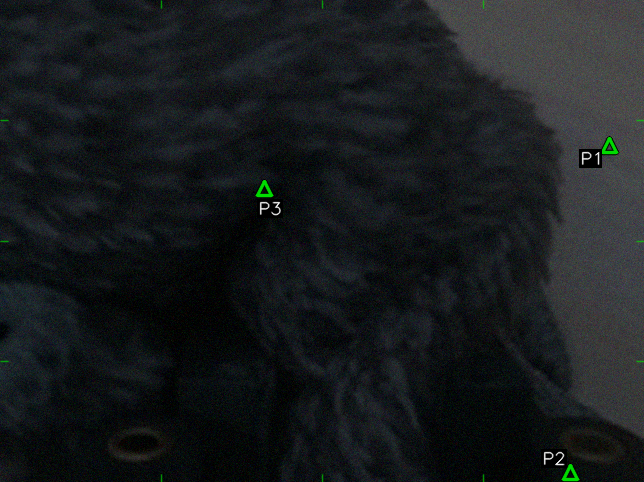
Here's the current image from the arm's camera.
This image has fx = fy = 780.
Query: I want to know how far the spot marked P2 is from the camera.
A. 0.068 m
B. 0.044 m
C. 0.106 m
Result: A
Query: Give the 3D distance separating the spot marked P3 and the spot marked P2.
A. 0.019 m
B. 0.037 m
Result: B
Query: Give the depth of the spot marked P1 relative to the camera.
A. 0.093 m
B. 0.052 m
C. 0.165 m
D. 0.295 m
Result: C
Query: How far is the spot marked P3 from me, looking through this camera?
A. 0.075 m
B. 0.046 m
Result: A
